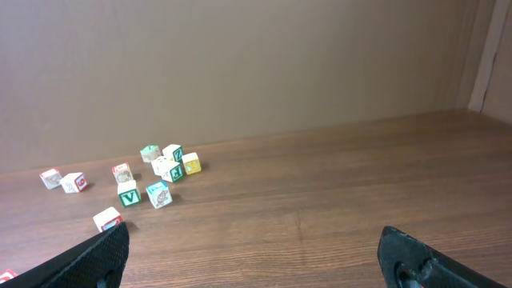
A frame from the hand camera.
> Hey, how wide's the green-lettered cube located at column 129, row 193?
3.0 centimeters.
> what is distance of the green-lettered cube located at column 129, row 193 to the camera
43.5 centimeters.
